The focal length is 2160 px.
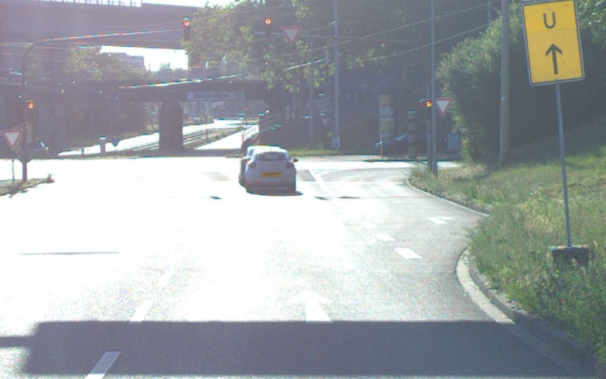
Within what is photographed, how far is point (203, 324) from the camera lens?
19.7 meters

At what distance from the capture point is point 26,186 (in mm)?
71532

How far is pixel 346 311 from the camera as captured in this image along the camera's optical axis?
21.5 meters

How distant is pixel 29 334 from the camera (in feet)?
61.8

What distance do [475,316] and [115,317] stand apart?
3.41m

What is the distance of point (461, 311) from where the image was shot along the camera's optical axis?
70.4 feet

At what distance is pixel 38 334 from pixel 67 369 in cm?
332

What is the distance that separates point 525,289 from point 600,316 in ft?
20.7

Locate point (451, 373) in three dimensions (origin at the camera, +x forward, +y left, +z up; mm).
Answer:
(15412, -1054, -1304)

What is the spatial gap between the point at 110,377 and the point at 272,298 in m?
8.53

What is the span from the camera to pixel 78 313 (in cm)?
2129

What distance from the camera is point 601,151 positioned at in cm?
7198

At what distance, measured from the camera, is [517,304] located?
72.6ft

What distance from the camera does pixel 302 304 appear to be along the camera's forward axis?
2241 centimetres

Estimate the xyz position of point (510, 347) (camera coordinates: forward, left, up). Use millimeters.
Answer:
(17522, -1685, -1269)

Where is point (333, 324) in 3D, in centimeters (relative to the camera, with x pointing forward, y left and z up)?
(1971, -28, -122)
